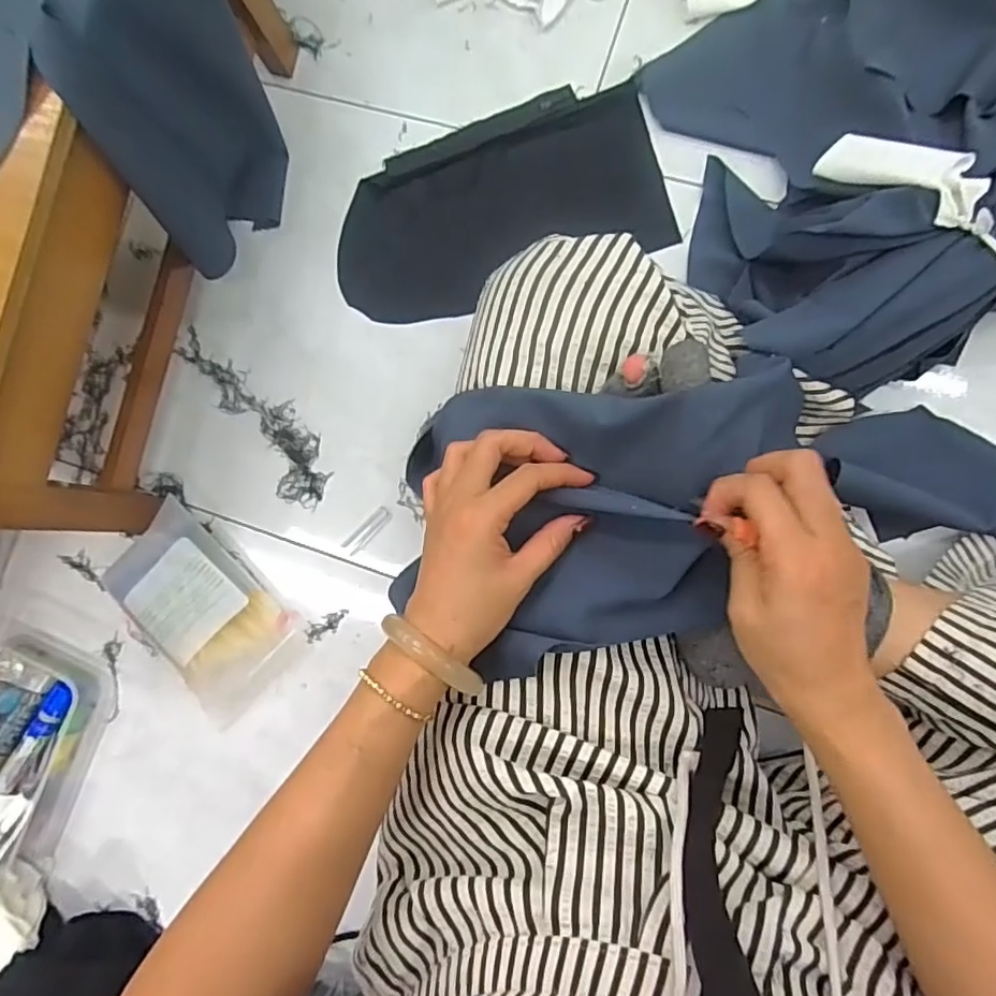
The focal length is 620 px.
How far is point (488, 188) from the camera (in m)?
0.55
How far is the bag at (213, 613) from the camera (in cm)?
54.6
